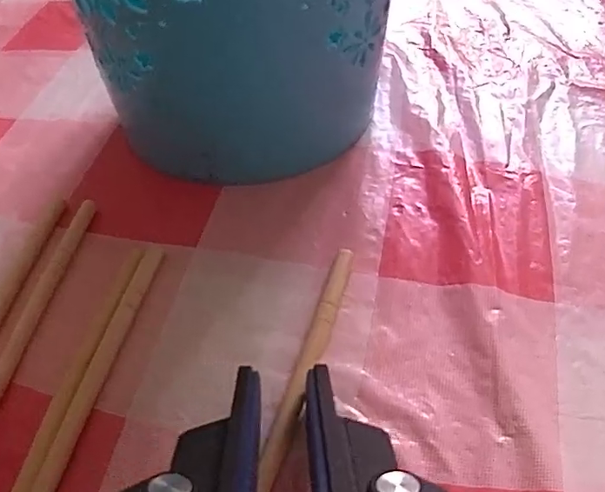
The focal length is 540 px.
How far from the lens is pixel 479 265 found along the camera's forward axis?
15.4 cm

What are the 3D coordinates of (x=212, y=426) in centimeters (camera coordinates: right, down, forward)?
(-1.8, 3.6, 10.0)

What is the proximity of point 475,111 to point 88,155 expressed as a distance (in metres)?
0.152

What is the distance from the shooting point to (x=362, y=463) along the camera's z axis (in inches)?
3.52

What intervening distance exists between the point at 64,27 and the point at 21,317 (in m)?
0.196

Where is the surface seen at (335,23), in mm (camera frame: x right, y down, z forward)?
(10, -62, 141)

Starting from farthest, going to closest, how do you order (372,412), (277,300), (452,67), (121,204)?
(452,67), (121,204), (277,300), (372,412)

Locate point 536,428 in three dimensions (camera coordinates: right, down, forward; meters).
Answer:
(0.059, 0.046, 0.120)

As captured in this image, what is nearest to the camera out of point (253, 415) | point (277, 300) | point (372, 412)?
point (253, 415)

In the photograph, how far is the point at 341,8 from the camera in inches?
5.38

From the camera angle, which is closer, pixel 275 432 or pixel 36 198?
pixel 275 432

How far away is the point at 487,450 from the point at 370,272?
0.200 feet

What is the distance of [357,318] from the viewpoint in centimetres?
14.4

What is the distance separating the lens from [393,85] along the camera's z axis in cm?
21.3

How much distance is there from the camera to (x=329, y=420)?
0.333 ft

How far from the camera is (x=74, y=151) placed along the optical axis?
0.195m

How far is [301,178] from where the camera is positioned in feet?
0.590

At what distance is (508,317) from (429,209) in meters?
0.045

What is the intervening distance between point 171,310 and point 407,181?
0.088 metres

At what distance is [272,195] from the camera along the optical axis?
0.576 feet

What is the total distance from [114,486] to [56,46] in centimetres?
23.0

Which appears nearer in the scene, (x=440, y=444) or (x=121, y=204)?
(x=440, y=444)

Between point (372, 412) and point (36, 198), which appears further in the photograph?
point (36, 198)
